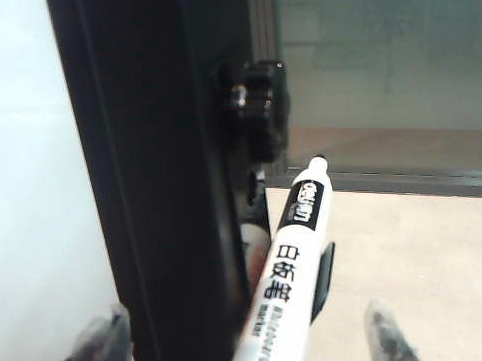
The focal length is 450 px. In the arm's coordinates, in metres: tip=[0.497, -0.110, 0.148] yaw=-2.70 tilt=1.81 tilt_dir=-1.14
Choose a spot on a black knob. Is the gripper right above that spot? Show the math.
Black knob: pixel (257, 101)
Spot straight below the gripper: (251, 354)
Offset right in the image ≈ 0.003 m
Offset up in the image ≈ 0.018 m
Image right, in the arm's axes = (cos(yaw), sin(yaw)) = (cos(-2.70), sin(-2.70)) = (-0.904, -0.427)
Image up, in the arm's axes = (-sin(yaw), cos(yaw)) = (0.427, -0.904)
Move = offset right × image right + offset up × image up = 0.003 × (-0.904, -0.427) + 0.018 × (0.427, -0.904) = (0.005, -0.018) m
New position = tip + move = (0.497, -0.110) + (0.005, -0.018) = (0.502, -0.128) m
Distance to move = √(0.005² + (-0.018)²) = 0.019 m
Lined up (within 0.02 m)? 0.019 < 0.02, so yes
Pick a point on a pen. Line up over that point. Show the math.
Pen: pixel (291, 276)
Spot straight below the gripper: (251, 354)
Offset right in the image ≈ 0.009 m
Offset up in the image ≈ 0.023 m
Image right, in the arm's axes = (cos(yaw), sin(yaw)) = (cos(-2.70), sin(-2.70)) = (-0.904, -0.427)
Image up, in the arm's axes = (-sin(yaw), cos(yaw)) = (0.427, -0.904)
Move = offset right × image right + offset up × image up = 0.009 × (-0.904, -0.427) + 0.023 × (0.427, -0.904) = (0.002, -0.025) m
New position = tip + move = (0.497, -0.110) + (0.002, -0.025) = (0.499, -0.135) m
Distance to move = √(0.002² + (-0.025)²) = 0.025 m
Already lined up (within 0.02 m)? 0.025 ≥ 0.02, so no
